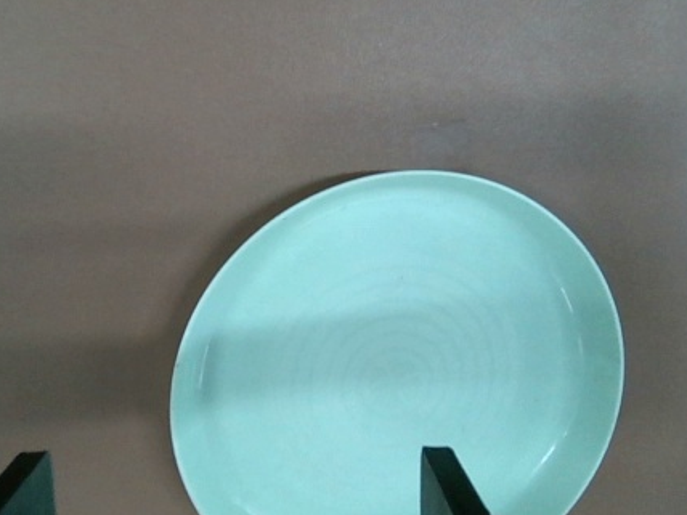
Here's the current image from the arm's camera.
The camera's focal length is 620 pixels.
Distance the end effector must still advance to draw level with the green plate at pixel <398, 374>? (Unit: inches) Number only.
3.8
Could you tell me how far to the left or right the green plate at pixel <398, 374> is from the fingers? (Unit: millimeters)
right by 60
